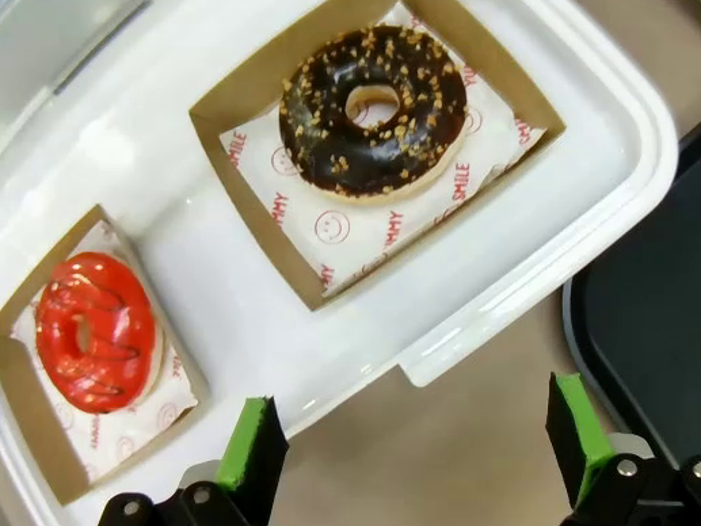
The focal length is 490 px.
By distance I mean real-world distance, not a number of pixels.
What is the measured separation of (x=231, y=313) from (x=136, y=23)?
0.226 meters

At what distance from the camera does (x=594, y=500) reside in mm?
81

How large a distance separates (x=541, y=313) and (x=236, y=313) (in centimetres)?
16.0

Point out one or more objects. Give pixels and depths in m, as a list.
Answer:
- red donut (95, 330): 0.247 m
- crumb-topped chocolate donut (373, 113): 0.239 m

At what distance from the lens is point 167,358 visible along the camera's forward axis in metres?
0.259

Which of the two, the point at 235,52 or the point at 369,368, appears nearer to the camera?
the point at 369,368

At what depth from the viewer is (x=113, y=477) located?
271 mm

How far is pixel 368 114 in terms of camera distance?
0.240 m

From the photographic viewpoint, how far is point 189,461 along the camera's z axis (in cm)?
26.1

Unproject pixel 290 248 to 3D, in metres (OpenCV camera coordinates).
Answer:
(-0.030, -0.007, 0.250)

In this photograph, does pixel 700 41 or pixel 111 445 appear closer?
pixel 700 41

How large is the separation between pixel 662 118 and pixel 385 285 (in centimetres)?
16.5

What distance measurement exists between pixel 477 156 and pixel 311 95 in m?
0.087

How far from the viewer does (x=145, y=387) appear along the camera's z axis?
0.253 metres

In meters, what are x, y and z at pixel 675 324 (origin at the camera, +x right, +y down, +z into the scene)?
(0.168, 0.033, 0.215)

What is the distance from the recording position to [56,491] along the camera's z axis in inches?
10.02

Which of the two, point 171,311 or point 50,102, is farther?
point 50,102

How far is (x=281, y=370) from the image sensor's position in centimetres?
25.3
